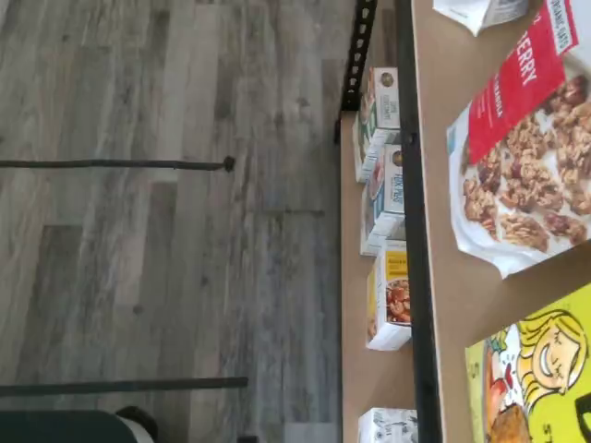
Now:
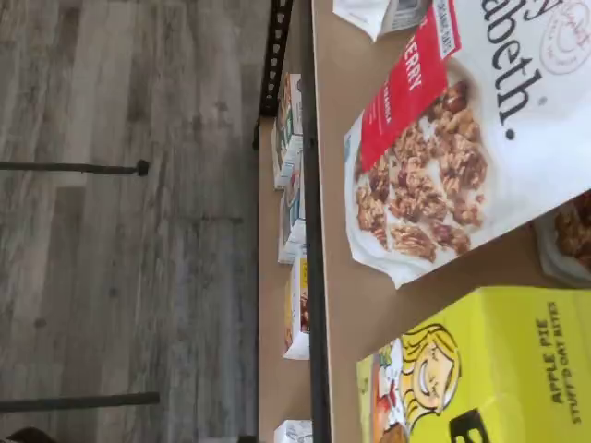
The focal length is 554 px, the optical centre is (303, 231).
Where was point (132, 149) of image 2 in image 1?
[219, 146]
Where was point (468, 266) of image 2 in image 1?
[576, 256]
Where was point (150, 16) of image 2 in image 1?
[235, 16]
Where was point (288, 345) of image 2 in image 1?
[372, 335]
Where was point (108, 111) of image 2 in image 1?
[197, 109]
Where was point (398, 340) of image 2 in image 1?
[514, 326]
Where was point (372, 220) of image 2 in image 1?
[481, 211]
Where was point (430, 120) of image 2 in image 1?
[547, 113]
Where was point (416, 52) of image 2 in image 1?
[530, 47]
